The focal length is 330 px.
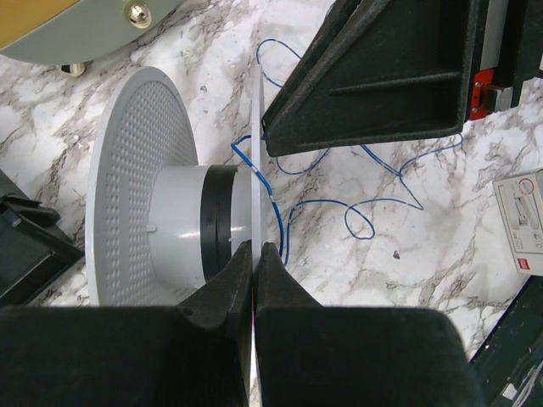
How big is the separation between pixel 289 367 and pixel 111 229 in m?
0.13

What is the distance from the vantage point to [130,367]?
1.17 inches

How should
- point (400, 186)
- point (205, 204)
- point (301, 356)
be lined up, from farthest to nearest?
point (400, 186)
point (205, 204)
point (301, 356)

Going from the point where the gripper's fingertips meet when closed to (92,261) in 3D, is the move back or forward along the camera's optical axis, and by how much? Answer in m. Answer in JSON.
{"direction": "back", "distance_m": 0.020}

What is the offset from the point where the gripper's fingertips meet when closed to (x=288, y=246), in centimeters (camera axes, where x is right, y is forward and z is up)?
(2.1, 20.0, -2.2)

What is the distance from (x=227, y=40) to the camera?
1.194 feet

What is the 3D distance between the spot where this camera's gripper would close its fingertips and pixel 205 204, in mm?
44

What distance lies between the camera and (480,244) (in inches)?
14.92

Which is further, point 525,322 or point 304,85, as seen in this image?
point 525,322

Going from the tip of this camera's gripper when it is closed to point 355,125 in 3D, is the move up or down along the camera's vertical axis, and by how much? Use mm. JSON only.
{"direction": "up", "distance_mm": 54}

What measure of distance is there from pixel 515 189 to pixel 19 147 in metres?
0.52

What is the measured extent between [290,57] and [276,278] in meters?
0.33

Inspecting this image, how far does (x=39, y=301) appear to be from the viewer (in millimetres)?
320

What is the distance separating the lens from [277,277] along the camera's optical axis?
100 millimetres

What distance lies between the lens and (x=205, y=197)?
0.583 ft

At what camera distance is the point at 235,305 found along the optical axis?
7.9cm

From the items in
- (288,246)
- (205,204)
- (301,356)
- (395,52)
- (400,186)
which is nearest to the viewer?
(301,356)

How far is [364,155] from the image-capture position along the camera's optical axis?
37.1 cm

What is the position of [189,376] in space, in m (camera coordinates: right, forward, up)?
(-0.011, 0.044, -0.023)

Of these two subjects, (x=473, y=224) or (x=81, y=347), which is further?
(x=473, y=224)

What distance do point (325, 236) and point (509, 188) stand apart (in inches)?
8.40

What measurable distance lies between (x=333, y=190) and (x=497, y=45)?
246 millimetres

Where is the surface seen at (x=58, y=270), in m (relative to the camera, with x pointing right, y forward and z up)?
(-0.194, 0.295, -0.057)

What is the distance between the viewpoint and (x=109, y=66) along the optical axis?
0.35m

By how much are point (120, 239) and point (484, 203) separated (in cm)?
39.3

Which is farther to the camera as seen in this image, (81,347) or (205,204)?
(205,204)

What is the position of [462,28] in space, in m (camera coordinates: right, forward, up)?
(0.066, 0.116, 0.063)
